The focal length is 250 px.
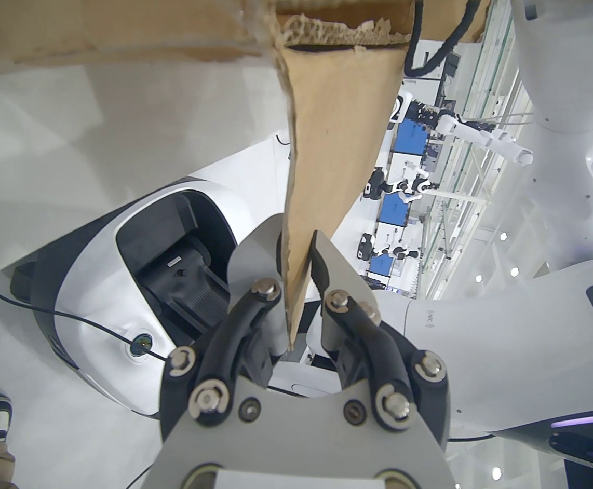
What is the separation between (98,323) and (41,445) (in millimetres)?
650

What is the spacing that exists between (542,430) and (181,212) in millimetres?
863

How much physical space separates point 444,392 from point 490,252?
756.1 cm

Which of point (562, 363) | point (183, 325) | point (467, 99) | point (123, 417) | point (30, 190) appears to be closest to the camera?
point (30, 190)

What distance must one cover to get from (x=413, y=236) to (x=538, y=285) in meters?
6.811

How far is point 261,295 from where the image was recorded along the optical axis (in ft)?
0.303

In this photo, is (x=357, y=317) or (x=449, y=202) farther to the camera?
(x=449, y=202)

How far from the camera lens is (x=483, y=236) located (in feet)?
19.626

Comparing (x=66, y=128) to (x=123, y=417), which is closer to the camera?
(x=66, y=128)

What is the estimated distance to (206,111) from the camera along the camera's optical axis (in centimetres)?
23.0

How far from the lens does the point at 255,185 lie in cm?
146.6

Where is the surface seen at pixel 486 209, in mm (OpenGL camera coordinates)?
(4562, 839, -5767)

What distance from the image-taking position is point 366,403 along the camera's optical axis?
61 millimetres

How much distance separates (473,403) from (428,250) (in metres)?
7.091

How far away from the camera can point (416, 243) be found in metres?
6.612

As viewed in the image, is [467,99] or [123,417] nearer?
[123,417]

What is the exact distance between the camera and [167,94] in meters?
0.188

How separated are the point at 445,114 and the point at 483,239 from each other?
216.10 inches

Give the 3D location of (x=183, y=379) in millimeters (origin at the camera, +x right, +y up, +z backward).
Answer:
(-31, -38, -69)

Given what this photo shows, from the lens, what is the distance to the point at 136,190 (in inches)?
7.42

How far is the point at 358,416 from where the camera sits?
0.195 feet

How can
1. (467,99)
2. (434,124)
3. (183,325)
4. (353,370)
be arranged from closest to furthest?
1. (353,370)
2. (183,325)
3. (434,124)
4. (467,99)

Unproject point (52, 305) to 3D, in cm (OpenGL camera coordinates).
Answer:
(-44.5, -11.1, -43.2)
